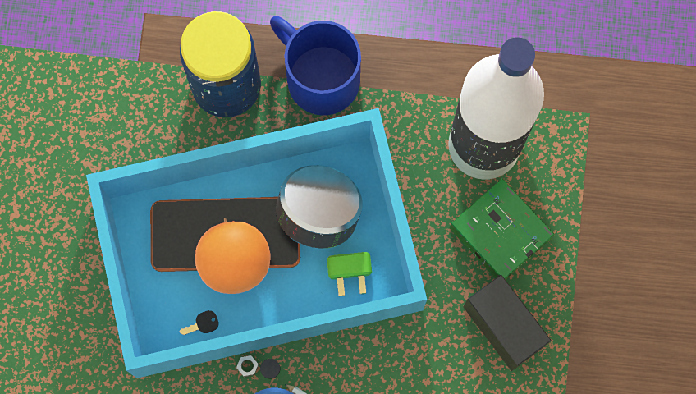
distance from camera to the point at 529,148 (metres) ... 1.53
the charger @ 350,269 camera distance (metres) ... 1.48
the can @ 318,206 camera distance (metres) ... 1.46
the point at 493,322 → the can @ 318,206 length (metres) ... 0.21
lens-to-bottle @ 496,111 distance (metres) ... 1.32
